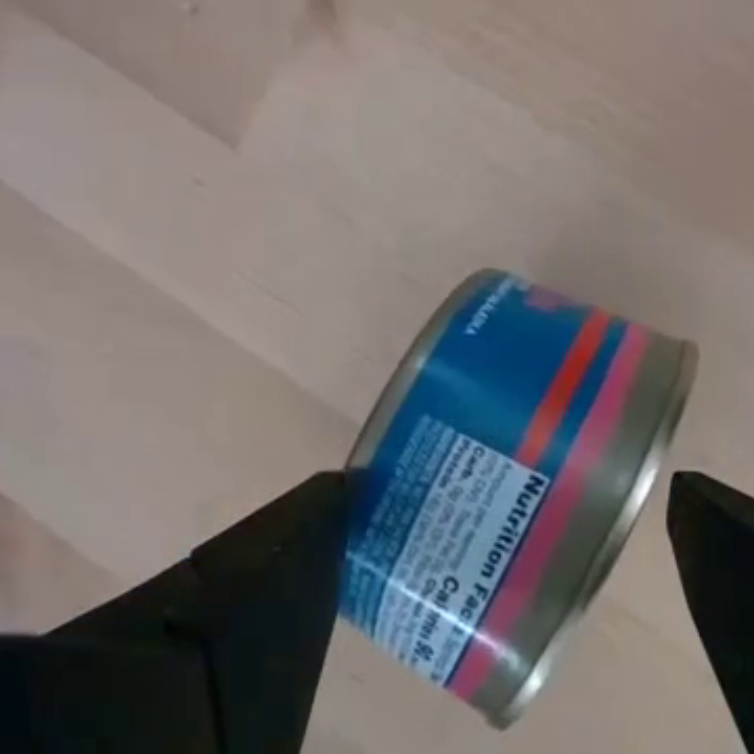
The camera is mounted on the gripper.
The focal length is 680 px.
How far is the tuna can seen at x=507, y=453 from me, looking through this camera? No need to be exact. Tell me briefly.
10 cm from the camera.
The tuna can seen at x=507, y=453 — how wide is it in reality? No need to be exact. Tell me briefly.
I'd put it at 4 cm.
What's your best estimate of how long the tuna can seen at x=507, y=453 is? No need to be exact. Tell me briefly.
Roughly 7 cm.
